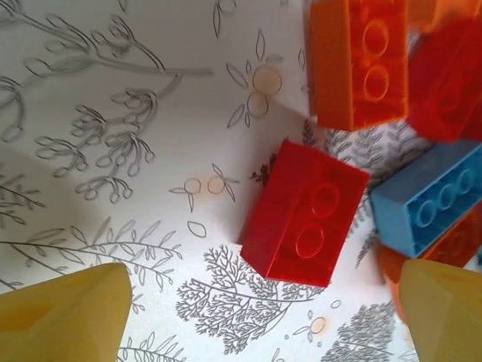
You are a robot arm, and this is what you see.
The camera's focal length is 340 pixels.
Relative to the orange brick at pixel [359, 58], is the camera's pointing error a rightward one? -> no
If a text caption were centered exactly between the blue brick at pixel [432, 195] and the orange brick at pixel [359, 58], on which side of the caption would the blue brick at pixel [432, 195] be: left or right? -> right
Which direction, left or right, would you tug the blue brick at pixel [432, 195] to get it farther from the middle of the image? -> right
